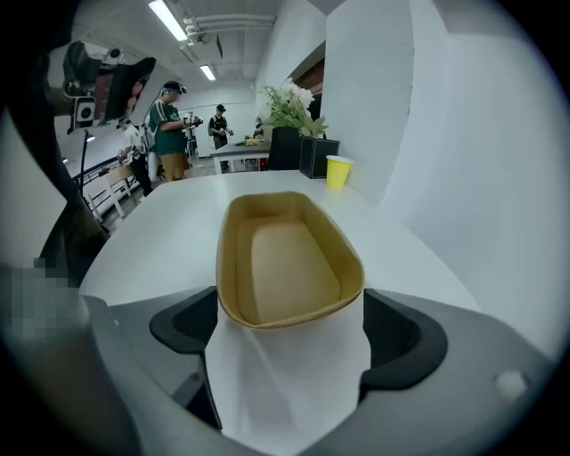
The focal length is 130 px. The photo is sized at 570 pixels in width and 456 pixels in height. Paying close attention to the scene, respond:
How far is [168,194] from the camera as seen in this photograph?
0.981ft

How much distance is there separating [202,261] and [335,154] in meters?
0.42

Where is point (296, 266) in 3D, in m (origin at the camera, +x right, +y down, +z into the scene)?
(0.011, 0.050, 0.158)

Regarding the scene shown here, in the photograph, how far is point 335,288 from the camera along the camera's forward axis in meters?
0.14

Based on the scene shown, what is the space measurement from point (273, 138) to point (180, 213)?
2.869 feet

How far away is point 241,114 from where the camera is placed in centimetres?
371.5

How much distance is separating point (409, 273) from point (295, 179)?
1.142 feet

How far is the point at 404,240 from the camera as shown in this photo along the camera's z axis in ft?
0.64

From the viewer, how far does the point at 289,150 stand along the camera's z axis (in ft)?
2.97

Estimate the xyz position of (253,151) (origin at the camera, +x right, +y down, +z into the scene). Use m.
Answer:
(-0.288, -0.629, 1.042)

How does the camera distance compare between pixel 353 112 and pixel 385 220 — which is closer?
pixel 385 220

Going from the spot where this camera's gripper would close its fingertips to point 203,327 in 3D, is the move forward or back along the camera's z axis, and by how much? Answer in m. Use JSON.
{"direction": "back", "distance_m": 0.050}

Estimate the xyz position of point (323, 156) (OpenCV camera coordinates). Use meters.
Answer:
(0.105, -0.200, 0.355)

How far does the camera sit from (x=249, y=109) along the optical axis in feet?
11.97

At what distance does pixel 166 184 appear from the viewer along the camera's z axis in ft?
1.16

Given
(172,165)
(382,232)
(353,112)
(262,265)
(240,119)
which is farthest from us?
(240,119)

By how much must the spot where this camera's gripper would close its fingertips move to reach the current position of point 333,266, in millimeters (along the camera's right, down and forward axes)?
(62, -4, 44)

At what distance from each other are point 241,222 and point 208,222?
0.223 feet

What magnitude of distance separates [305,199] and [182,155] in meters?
2.22

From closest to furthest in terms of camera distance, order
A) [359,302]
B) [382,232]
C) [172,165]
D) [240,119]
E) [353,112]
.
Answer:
[359,302] < [382,232] < [353,112] < [172,165] < [240,119]

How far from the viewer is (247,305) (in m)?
0.12

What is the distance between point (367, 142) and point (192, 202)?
0.44m

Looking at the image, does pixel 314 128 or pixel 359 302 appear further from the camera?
pixel 314 128

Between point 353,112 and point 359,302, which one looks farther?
point 353,112

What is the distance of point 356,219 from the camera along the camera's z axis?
238 millimetres

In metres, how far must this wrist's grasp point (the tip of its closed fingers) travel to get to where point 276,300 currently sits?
0.03

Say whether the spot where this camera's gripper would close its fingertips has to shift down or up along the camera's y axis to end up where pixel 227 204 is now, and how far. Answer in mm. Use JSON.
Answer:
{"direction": "up", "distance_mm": 97}
